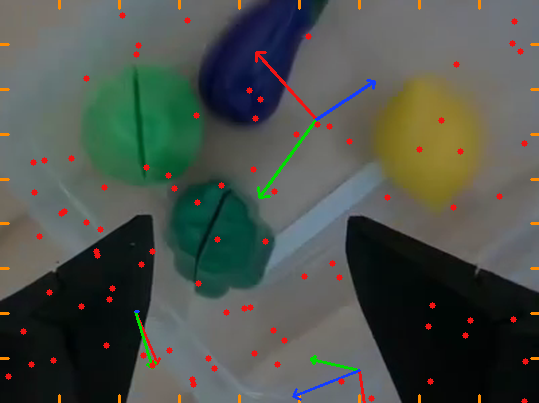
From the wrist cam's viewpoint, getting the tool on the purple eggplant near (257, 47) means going up.
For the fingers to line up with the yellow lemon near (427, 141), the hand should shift 8 cm right.
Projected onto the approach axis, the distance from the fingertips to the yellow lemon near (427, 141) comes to 7 cm.
